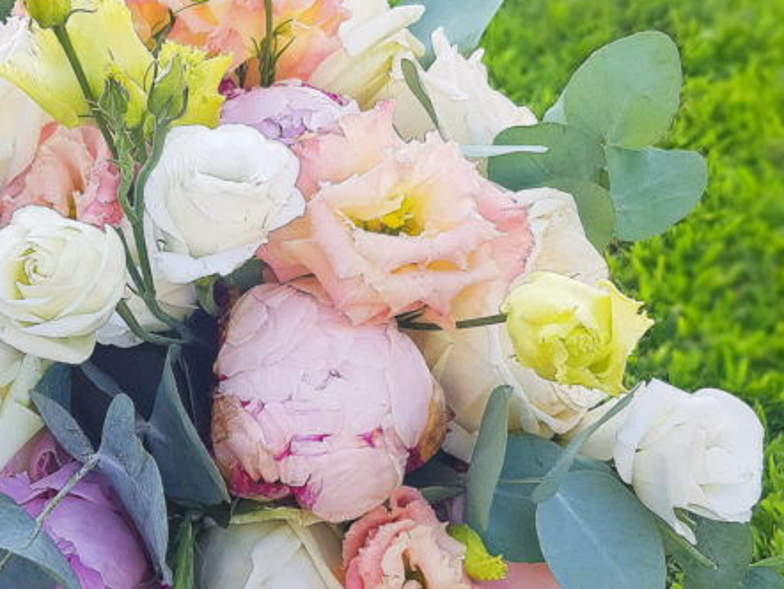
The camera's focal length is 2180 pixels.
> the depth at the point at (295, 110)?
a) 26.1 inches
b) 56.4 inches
a
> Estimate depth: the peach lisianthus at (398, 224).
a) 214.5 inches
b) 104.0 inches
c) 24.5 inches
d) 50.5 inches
c
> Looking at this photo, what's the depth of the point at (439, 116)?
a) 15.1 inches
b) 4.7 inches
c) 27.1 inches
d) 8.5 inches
c
